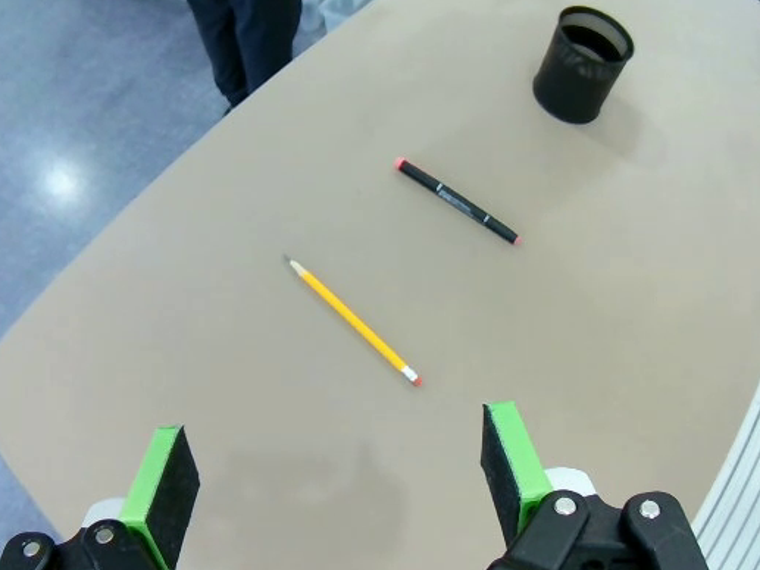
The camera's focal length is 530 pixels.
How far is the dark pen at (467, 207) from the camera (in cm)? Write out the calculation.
Physical span ≈ 14.0 cm
Opposite edges: (396, 160), (521, 243)
Span in pixels = √((521 − 396)² + (243 − 160)²) = 150 px
Depth = focal length × physical span ÷ span in pixels = 530 × 14.0 ÷ 150 = 49.5 cm
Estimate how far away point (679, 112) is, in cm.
52.2
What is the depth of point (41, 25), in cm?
191.8
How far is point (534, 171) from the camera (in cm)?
49.6
